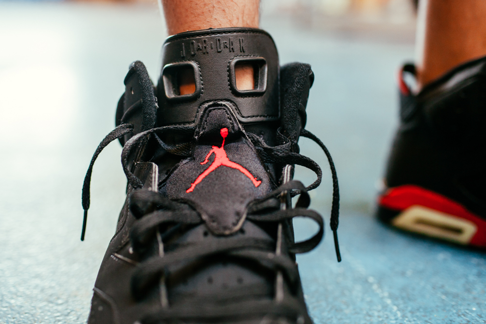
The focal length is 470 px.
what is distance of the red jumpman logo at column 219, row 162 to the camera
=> 31.0 centimeters
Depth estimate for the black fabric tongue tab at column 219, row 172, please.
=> 30.3 centimeters
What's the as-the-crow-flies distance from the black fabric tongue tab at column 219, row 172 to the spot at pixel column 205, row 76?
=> 7.0 centimeters
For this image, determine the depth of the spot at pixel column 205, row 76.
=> 32.5 centimeters
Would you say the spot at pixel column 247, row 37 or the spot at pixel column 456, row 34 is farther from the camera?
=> The spot at pixel column 456, row 34
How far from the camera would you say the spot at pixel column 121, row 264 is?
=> 28.7 centimeters
